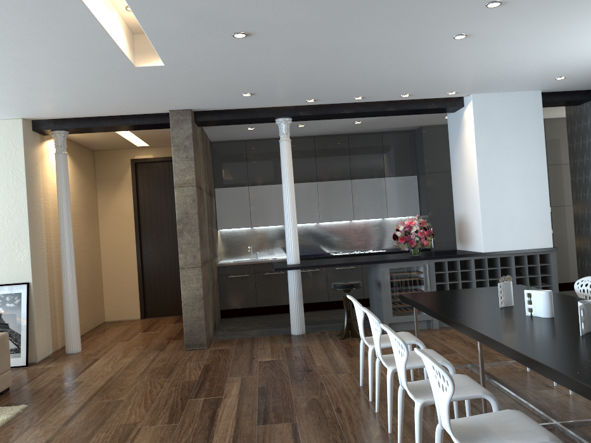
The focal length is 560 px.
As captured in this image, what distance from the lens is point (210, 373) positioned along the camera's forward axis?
5797 mm

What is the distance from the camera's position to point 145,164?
9.95 m

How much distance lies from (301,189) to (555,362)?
7342 millimetres

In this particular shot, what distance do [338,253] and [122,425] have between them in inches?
237

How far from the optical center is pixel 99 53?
467 cm

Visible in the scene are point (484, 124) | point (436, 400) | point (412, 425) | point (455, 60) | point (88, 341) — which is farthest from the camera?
point (88, 341)

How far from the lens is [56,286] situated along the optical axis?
765 centimetres

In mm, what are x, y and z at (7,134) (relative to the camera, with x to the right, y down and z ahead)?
(-3513, -1064, 6888)

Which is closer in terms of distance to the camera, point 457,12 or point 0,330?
point 457,12

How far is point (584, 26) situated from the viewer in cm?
480

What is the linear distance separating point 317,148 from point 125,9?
18.3 ft

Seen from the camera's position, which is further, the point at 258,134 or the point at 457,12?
the point at 258,134

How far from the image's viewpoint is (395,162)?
988 centimetres

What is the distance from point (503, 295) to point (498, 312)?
240mm

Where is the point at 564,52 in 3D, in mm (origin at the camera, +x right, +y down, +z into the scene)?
(2689, -1690, 5586)

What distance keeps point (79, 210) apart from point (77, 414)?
15.5 feet

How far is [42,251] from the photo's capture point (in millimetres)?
7268

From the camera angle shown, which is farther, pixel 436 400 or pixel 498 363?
pixel 498 363

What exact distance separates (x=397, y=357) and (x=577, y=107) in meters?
6.29

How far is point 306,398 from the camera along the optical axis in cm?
473

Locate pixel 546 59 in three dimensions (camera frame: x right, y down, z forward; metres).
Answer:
(2.61, -1.68, 5.80)

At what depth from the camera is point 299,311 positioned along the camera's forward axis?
7486 millimetres

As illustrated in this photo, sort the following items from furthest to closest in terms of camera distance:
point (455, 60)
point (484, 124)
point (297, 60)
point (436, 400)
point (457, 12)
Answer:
point (484, 124)
point (455, 60)
point (297, 60)
point (457, 12)
point (436, 400)
